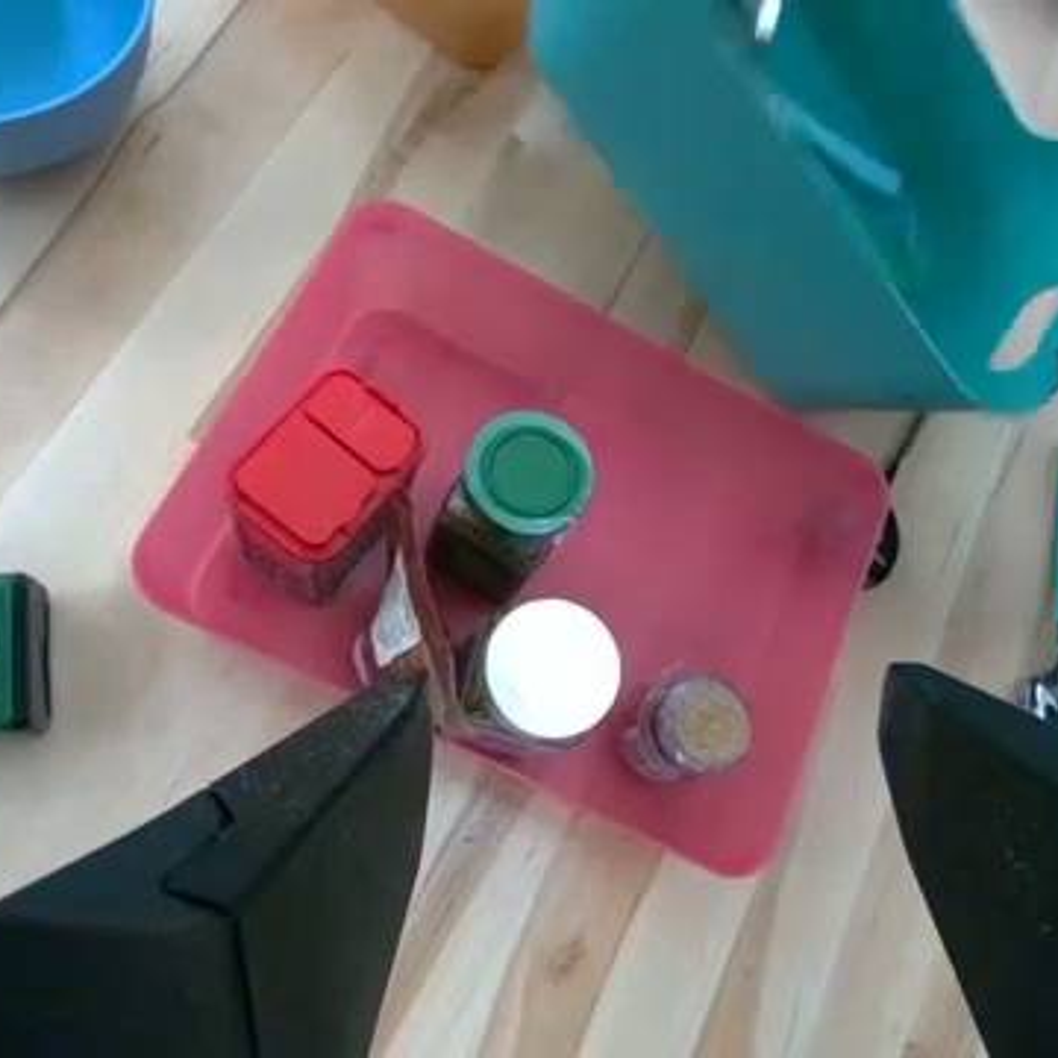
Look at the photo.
### Jaw opening for the green-lidded jar at 518,501? (Unit: inches)
1.5

### Is the pink tray at 715,553 or the red-lidded container at 327,465 the nearer one?
red-lidded container

### Estimate the distance from the camera to the green-lidded jar at 518,501. (Unit: inches)
12.4

### Could you tell me how far apart the green-lidded jar at 518,501 and the red-lidded container at 327,465 really are? (Unit: inches)
2.7

